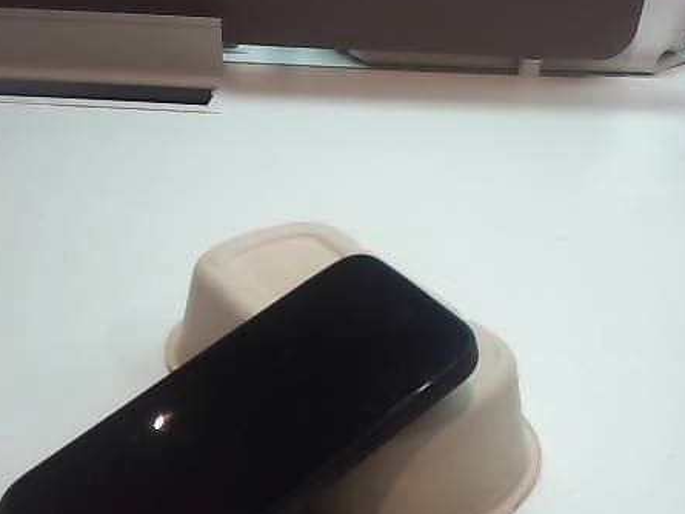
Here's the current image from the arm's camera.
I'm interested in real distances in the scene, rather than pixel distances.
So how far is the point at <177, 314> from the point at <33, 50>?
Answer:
Around 0.467 metres, point to point.
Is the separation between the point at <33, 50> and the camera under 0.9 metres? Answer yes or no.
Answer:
Yes
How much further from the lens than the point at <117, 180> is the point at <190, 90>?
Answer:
Depth difference is 0.176 metres.
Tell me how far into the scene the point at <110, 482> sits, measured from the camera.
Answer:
Approximately 0.226 metres.
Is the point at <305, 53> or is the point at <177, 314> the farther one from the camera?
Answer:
My answer is the point at <305, 53>.
